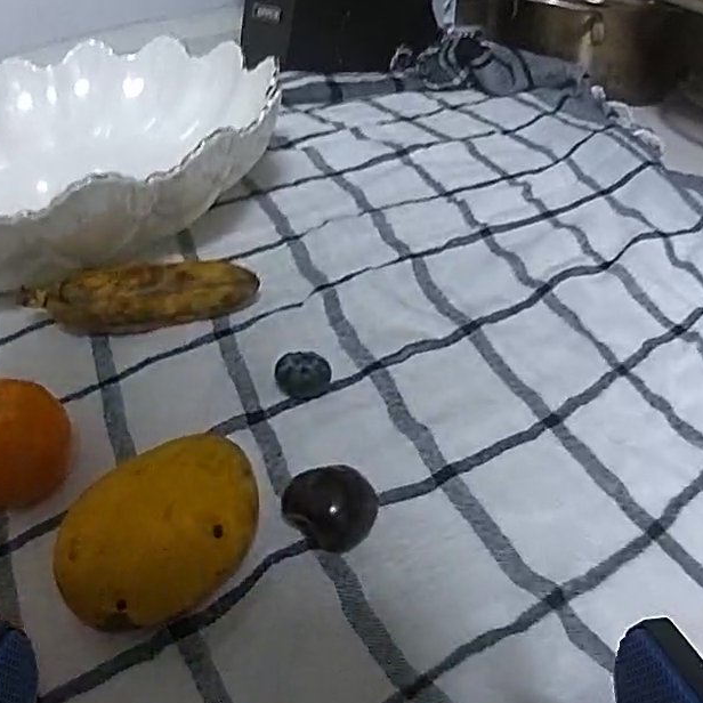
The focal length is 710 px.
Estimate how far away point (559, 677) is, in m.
0.185
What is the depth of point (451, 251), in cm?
35.1
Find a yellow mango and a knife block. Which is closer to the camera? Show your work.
Yellow mango: pixel (164, 527), depth ≈ 18.8 cm
Knife block: pixel (342, 1), depth ≈ 49.1 cm
Compare the depths: 18.8 < 49.1
Answer: yellow mango
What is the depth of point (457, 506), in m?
0.233
